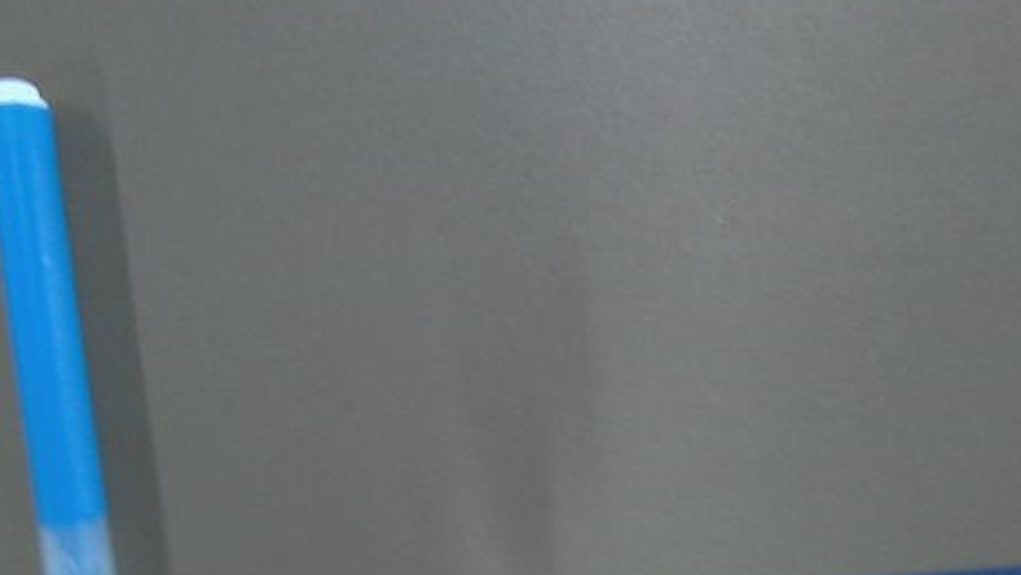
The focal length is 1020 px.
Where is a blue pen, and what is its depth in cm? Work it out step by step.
Location: (14, 120)
Endpoints: (19, 387), (86, 377)
Apparent size = √((86 − 19)² + (387 − 377)²) = 68 px
Physical size ≈ 1.5 cm
Depth = focal length × physical size / apparent size = 1020 × 1.5 / 68 = 22.5 cm
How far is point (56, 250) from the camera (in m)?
0.231
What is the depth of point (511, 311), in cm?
23.6
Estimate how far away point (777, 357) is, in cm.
23.4
